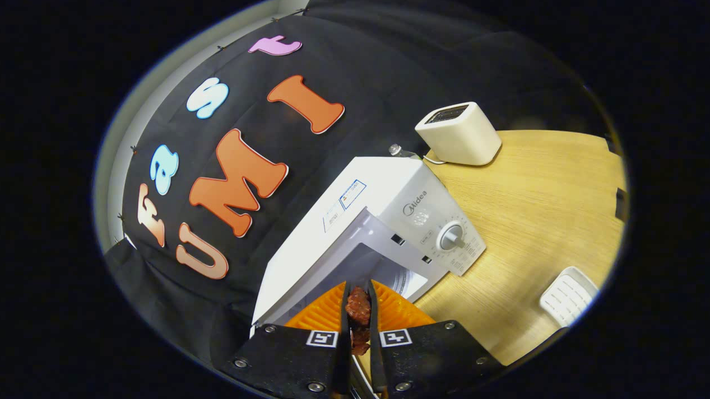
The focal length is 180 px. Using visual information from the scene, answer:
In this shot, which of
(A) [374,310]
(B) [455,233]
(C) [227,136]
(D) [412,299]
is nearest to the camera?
(A) [374,310]

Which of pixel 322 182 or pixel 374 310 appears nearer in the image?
pixel 374 310

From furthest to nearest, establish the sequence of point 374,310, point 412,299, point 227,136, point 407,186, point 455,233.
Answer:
point 227,136
point 412,299
point 455,233
point 407,186
point 374,310

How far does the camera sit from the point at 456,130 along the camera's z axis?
13.48 inches

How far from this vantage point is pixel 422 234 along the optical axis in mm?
209

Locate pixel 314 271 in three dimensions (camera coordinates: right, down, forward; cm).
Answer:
(-5.3, 10.6, 21.0)

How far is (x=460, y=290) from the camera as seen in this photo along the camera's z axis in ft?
0.84

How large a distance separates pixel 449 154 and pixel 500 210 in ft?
0.82

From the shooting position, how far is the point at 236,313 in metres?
0.52

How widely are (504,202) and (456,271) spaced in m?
0.21

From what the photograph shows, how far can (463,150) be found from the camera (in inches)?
15.32

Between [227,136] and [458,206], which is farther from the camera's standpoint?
[227,136]

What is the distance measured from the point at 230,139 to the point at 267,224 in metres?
0.38

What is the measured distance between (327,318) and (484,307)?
296 mm

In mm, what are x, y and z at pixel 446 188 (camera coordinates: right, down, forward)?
(272, -37, 479)

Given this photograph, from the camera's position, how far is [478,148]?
35.0 cm

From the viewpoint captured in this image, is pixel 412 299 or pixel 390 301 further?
pixel 412 299

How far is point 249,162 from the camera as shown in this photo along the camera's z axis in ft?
1.71

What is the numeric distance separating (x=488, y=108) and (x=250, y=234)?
1198 millimetres

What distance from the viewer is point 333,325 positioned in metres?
0.07

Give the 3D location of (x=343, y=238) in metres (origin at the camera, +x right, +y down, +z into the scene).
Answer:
(-0.013, 0.052, 0.205)

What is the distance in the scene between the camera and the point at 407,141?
0.65m

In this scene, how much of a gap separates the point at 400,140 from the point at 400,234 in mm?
550
